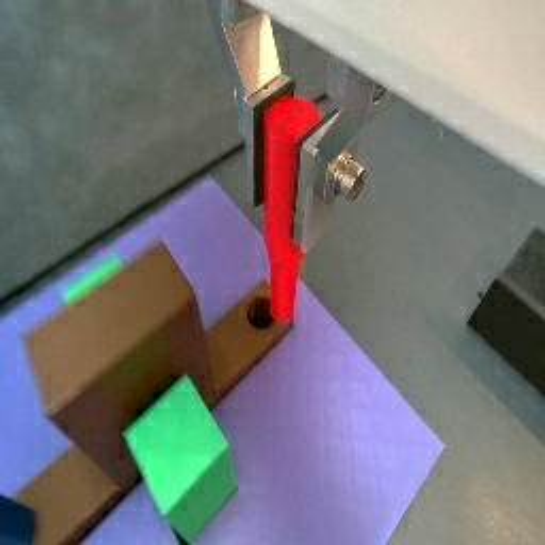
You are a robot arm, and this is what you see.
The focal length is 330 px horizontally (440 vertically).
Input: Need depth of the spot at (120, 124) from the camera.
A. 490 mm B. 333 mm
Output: B.
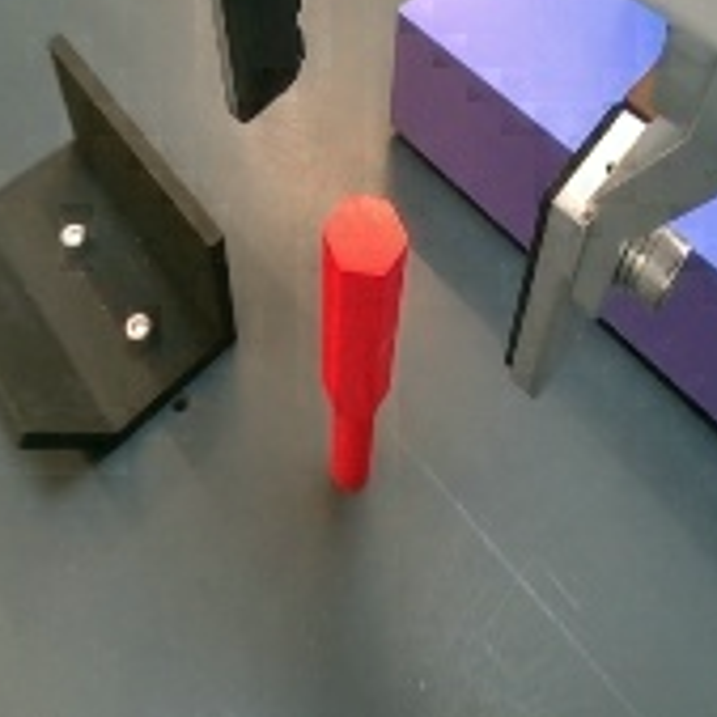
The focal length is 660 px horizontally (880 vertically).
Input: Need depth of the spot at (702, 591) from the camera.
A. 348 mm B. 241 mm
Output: B.
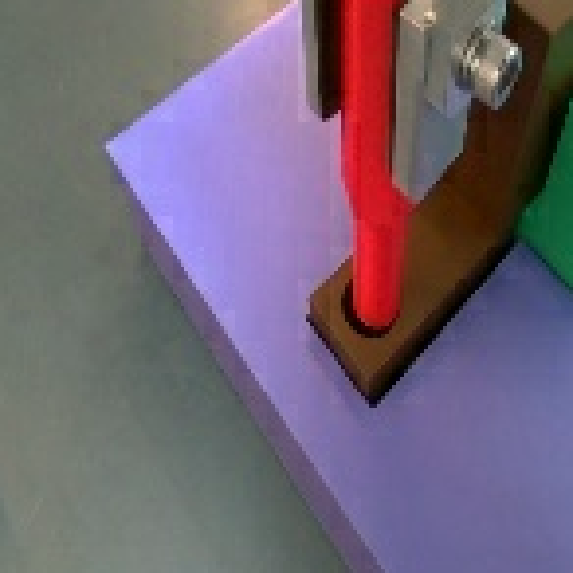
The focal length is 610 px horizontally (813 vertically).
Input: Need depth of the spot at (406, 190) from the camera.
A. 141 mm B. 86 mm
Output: A.
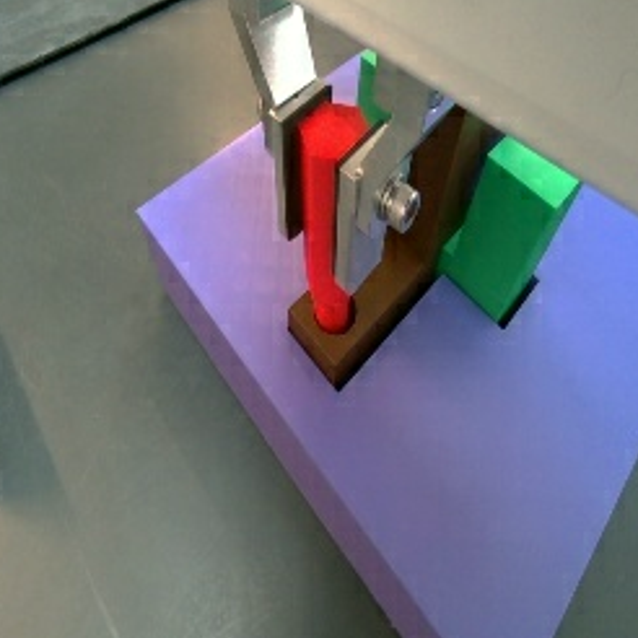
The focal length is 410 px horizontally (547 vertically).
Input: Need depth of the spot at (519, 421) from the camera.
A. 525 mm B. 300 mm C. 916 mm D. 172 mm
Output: D.
